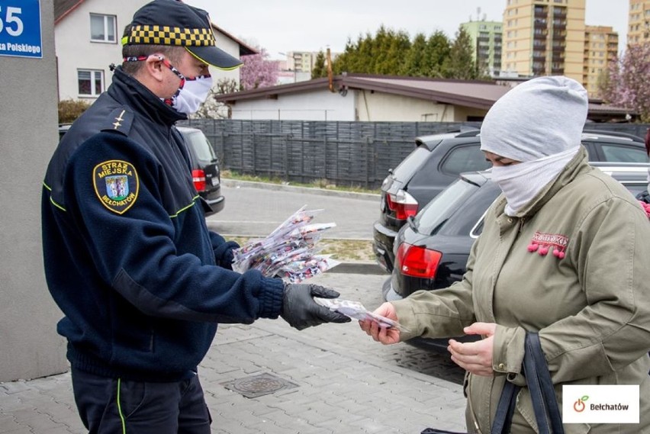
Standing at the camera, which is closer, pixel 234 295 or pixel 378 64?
pixel 234 295

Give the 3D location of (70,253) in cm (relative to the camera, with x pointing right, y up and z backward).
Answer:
(-88, -13, -254)

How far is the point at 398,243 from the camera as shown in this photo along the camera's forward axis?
6.55m

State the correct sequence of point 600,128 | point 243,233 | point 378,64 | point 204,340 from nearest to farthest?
point 204,340, point 243,233, point 600,128, point 378,64

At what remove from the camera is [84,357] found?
262 centimetres

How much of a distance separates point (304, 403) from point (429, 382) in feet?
3.57

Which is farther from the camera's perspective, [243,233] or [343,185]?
[343,185]

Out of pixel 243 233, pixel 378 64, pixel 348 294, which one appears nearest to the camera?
pixel 348 294

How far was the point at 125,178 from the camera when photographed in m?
2.39

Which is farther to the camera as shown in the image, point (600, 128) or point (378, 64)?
point (378, 64)

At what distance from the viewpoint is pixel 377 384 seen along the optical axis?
577 cm

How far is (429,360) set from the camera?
678cm

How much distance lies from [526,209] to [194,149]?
12159mm

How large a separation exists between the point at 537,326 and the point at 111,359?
142 cm

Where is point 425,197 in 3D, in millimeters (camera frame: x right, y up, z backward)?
(1319, 261, -9664)

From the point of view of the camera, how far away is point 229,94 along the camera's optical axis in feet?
114

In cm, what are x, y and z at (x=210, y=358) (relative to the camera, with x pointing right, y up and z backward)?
(-101, -125, -646)

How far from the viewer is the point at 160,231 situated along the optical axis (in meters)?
2.41

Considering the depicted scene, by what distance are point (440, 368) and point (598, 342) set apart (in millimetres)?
4501

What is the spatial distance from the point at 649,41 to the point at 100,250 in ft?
126

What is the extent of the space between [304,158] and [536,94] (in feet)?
70.8

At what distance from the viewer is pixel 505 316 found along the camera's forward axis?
242cm

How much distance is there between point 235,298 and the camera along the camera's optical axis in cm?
242
